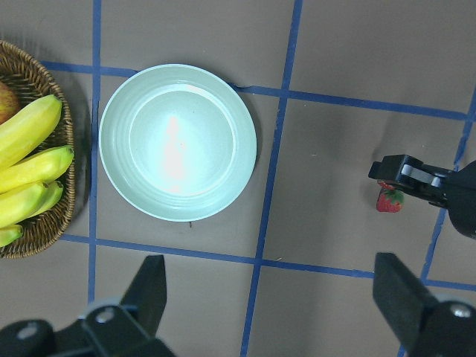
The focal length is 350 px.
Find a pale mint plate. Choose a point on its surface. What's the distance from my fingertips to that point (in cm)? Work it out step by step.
Where the fingertips would meet: at (268, 261), depth ≈ 15.9 cm
Pale mint plate: at (177, 135), depth ≈ 44.7 cm
Ahead = object depth − fingertip depth = 44.7 − 15.9 = 28.8 cm
Right of the fingertips ≈ -9.7 cm
Down from the fingertips ≈ -9.2 cm
Total distance = √(ahead² + right² + down²) = √(28.8² + (-9.7)² + (-9.2)²) = 31.8 cm
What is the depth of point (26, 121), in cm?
38.3
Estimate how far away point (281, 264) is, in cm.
49.7
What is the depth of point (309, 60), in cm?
42.6
